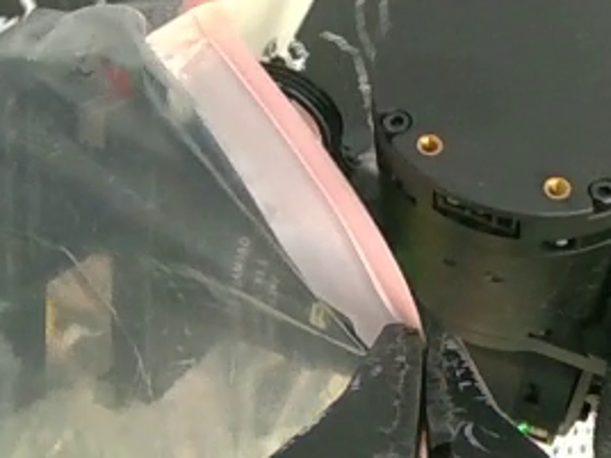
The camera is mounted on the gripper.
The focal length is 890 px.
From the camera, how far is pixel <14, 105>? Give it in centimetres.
About 18.1 centimetres from the camera.
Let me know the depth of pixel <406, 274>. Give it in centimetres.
It's 16.8 centimetres away.
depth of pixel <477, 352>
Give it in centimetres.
Somewhere near 19.0 centimetres.
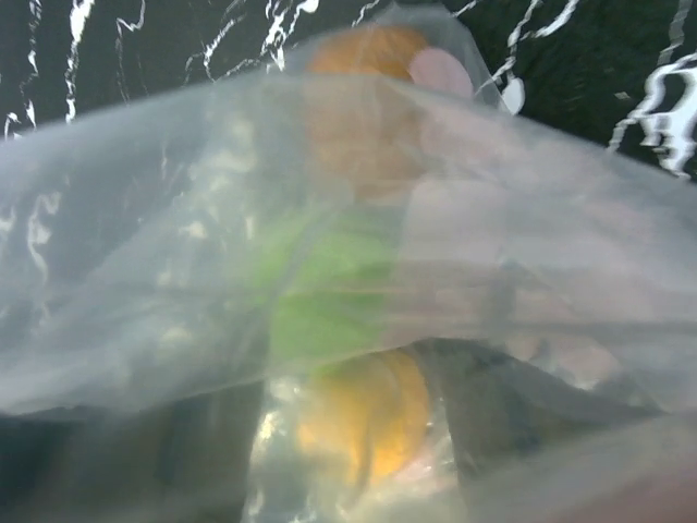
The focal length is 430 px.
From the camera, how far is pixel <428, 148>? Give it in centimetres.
About 18.0 centimetres from the camera.
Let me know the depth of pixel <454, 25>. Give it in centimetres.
It's 16.6 centimetres away.
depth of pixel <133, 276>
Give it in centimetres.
Somewhere near 24.0 centimetres.
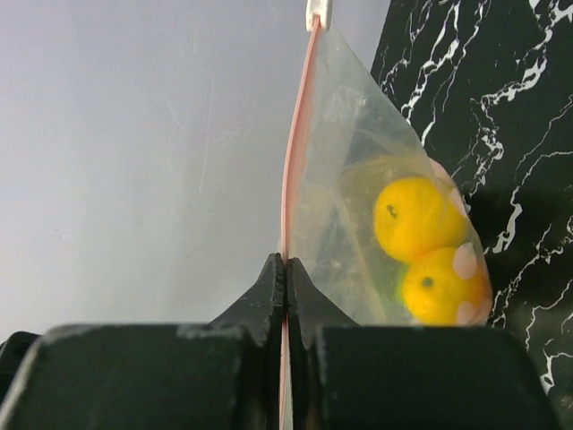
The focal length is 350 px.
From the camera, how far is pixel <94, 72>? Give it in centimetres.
About 44.5 centimetres from the camera.
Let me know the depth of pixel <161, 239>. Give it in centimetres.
It's 58.1 centimetres away.
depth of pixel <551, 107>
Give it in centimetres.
Somewhere near 30.5 centimetres.
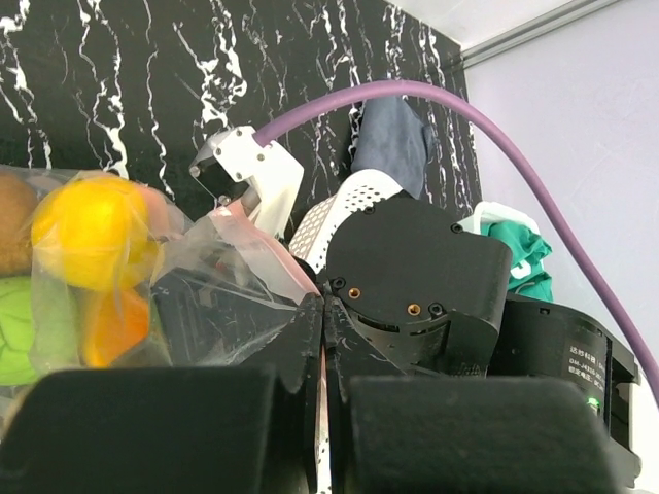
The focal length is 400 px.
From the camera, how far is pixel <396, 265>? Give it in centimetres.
About 15.1 centimetres from the camera.
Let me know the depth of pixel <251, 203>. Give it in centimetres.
It's 18.9 centimetres away.
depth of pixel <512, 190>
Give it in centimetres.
Somewhere near 83.9 centimetres.
